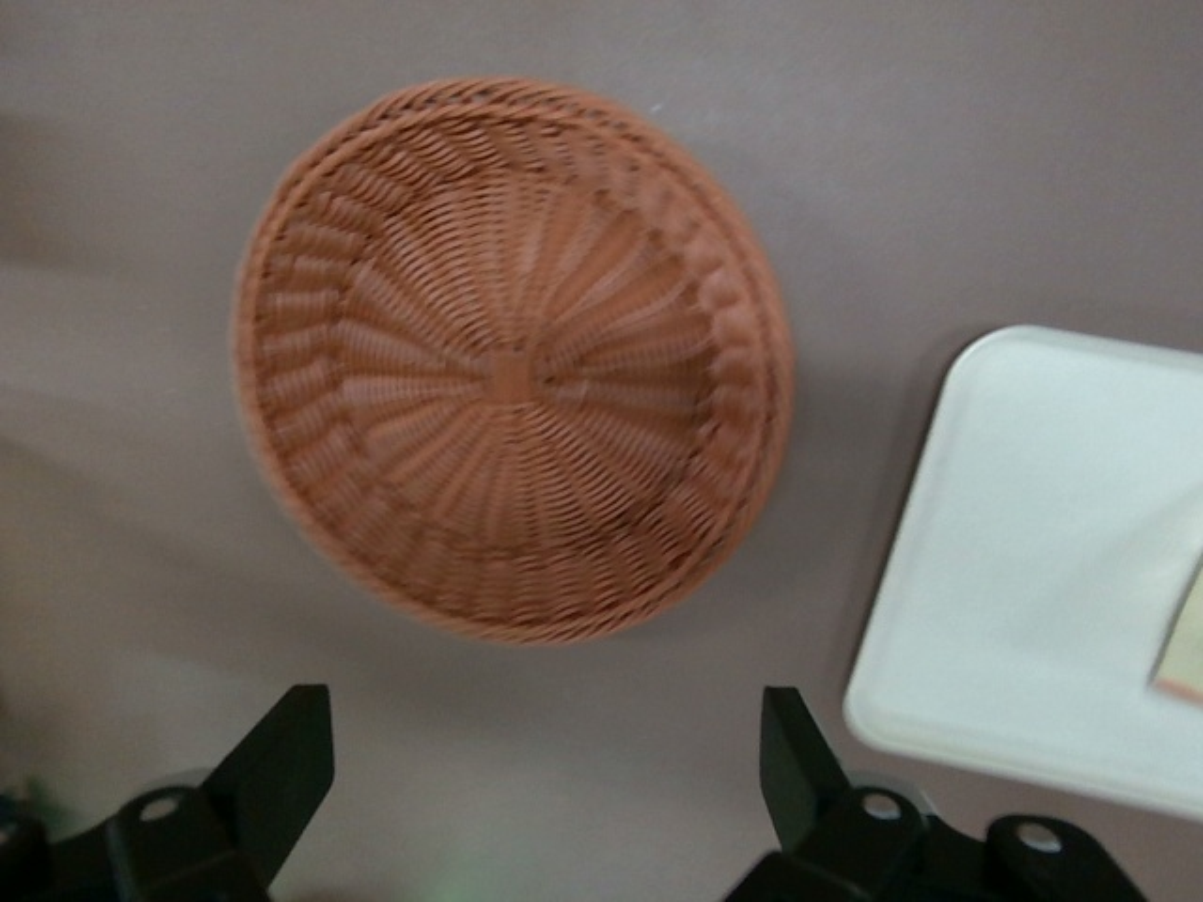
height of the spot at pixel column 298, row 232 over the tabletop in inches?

1.9 inches

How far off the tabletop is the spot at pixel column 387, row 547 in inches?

1.4 inches

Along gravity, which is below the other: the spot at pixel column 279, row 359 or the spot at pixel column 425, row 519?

the spot at pixel column 425, row 519

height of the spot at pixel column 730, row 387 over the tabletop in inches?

1.2 inches

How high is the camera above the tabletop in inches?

16.1 inches

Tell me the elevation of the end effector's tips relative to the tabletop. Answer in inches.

10.7 inches

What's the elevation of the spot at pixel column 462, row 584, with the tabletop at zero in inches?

1.4 inches

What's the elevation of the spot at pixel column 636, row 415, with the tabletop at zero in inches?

0.6 inches

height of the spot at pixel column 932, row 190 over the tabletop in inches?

0.0 inches

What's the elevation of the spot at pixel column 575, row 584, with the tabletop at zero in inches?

1.3 inches

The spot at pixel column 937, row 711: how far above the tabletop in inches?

0.0 inches

